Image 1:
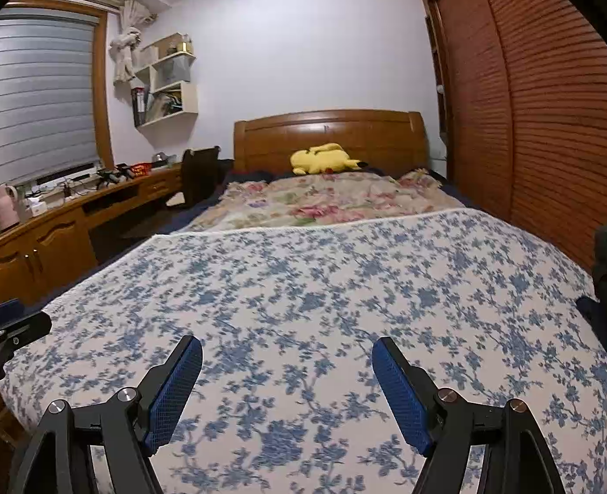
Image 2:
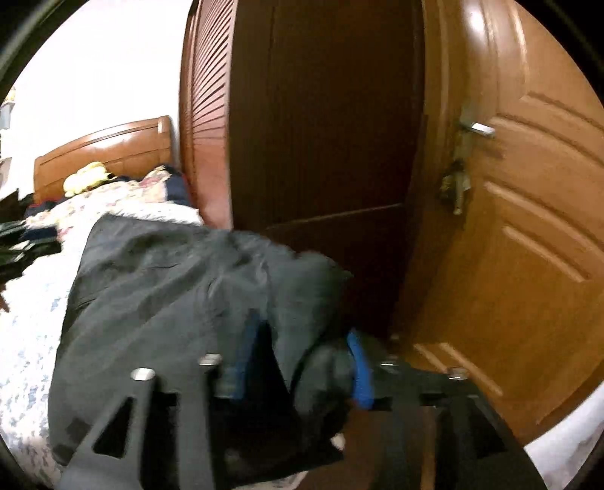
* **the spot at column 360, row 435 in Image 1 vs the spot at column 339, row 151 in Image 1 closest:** The spot at column 360, row 435 in Image 1.
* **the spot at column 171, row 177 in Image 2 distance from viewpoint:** 1.1m.
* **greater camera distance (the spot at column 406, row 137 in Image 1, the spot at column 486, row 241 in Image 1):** The spot at column 406, row 137 in Image 1.
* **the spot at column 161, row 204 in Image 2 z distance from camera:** 0.7m.
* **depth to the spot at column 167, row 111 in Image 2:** 1.5m.
